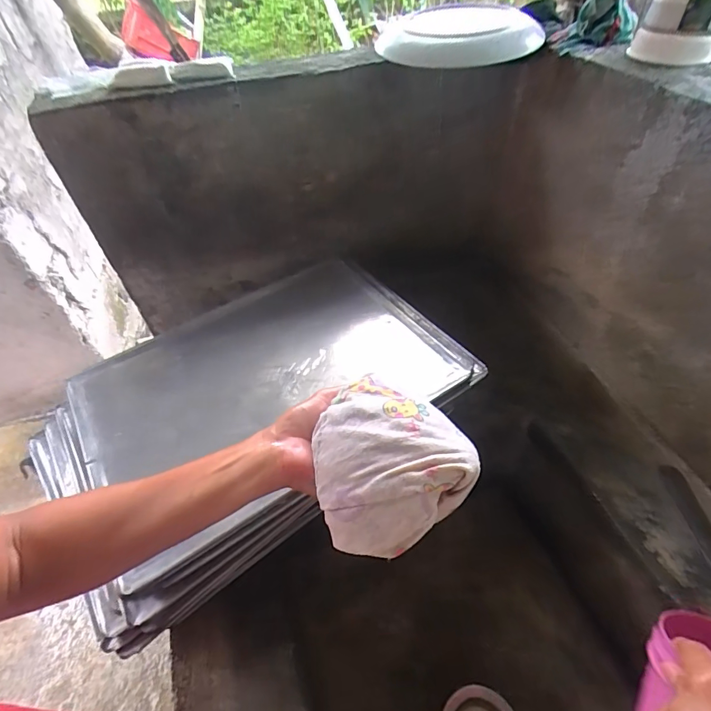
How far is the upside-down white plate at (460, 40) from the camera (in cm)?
61.6
